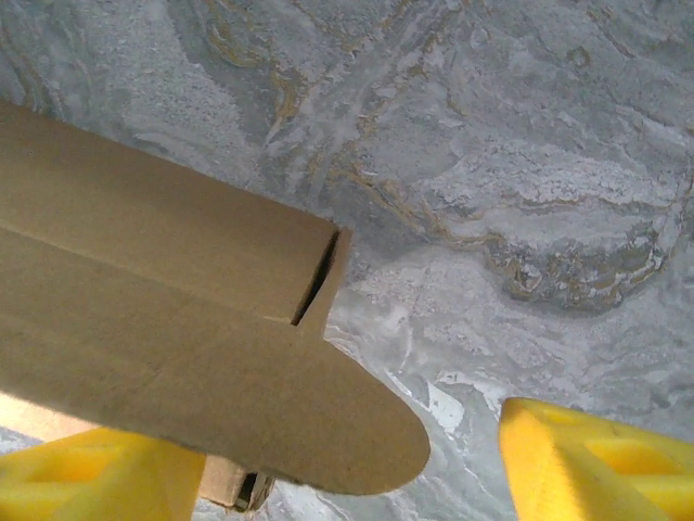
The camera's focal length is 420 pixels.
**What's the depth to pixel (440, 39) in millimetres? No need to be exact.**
254

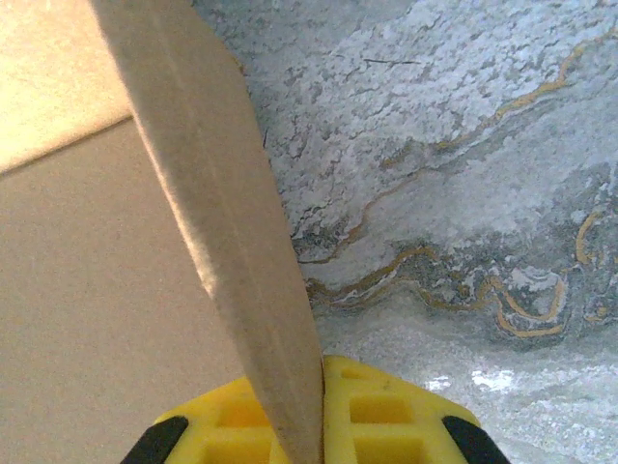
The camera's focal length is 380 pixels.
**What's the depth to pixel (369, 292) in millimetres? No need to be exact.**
113

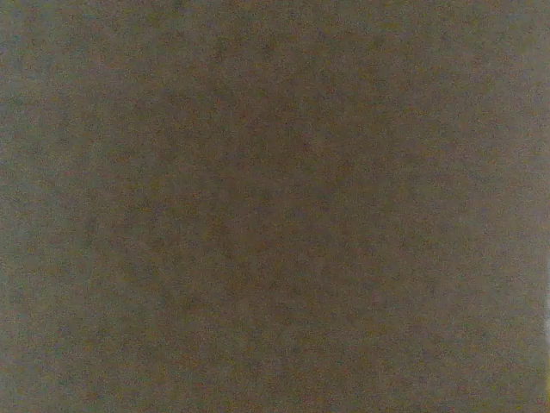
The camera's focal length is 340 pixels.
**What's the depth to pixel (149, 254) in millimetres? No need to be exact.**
24

